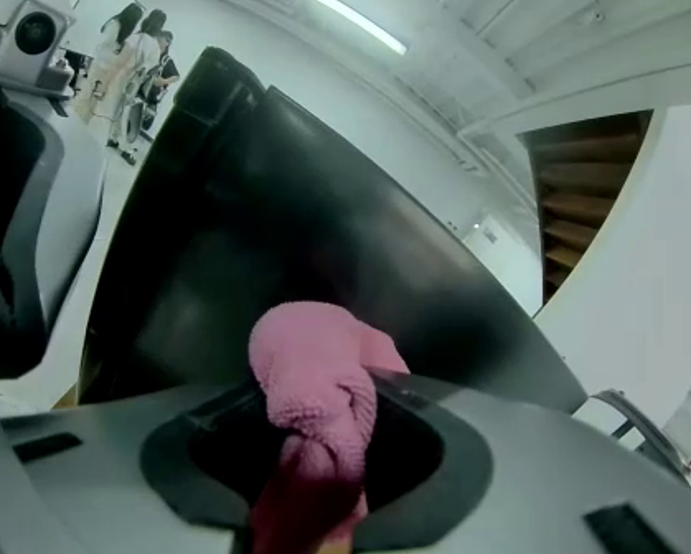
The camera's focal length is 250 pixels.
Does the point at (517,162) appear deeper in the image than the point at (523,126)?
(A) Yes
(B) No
A
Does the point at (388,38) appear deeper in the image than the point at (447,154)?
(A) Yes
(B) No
B
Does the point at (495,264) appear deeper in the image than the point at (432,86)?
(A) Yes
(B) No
A
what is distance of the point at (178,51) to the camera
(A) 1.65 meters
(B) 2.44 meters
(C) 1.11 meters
B
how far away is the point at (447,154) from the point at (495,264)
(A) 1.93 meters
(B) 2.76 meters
A
